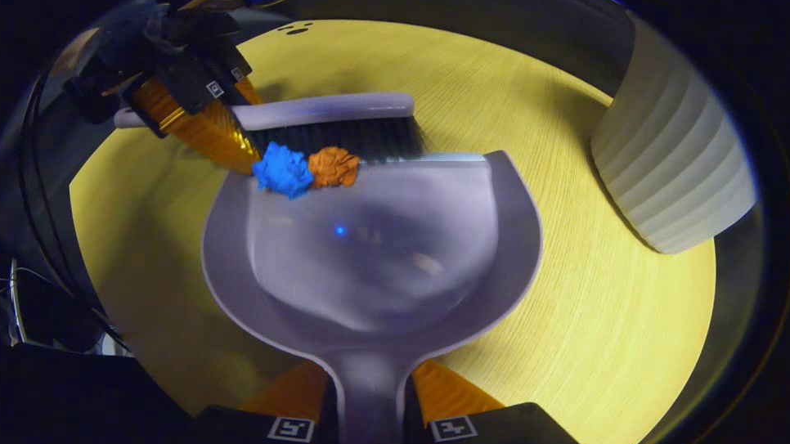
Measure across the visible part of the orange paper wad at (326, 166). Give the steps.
True size ~ 3.4 cm
Edges: (308, 168), (359, 164)
Apparent size = sqrt((359 - 308)**2 + (168 - 164)**2) = 51 px
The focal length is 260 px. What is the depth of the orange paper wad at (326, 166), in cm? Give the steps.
Distance from the camera = focal length * true size / apparent size = 260 * 3.4 / 51 = 17.3 cm
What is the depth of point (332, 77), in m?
0.232
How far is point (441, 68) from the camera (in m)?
0.228
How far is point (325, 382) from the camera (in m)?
0.101
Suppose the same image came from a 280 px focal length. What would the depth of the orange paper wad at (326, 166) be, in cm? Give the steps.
Distance from the camera = focal length * true size / apparent size = 280 * 3.4 / 51 = 18.7 cm
